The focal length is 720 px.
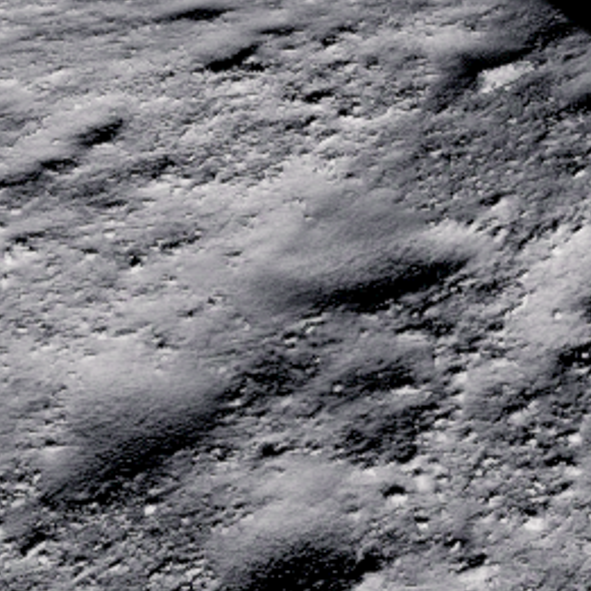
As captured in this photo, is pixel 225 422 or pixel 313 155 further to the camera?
pixel 313 155

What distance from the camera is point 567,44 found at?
594 centimetres

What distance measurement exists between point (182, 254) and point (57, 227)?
36.7 inches

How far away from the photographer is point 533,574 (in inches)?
118

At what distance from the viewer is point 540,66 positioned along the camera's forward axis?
19.0 feet

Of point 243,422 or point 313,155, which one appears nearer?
point 243,422

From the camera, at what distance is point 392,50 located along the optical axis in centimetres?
646

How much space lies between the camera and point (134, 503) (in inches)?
147

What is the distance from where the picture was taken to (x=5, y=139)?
20.5ft

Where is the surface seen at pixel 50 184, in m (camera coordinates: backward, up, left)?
(-5.79, 0.79, 1.71)

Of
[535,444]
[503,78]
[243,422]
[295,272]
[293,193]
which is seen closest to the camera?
[535,444]

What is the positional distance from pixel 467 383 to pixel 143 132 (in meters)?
3.50

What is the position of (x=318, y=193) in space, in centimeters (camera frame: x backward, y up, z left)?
(-535, 72, -20)

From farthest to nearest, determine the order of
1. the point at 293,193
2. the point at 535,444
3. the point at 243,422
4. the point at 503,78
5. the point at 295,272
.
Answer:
1. the point at 503,78
2. the point at 293,193
3. the point at 295,272
4. the point at 243,422
5. the point at 535,444

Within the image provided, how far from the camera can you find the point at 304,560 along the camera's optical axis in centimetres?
330

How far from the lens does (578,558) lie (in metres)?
3.01

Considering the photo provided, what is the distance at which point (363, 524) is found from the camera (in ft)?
11.1

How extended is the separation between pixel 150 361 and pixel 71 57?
12.2 ft

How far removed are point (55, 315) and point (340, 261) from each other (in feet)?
5.79

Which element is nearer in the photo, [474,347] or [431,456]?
[431,456]

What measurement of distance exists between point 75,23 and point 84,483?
5182 millimetres

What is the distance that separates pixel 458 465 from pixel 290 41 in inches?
179

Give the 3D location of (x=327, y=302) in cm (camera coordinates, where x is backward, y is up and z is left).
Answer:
(-458, -5, -23)
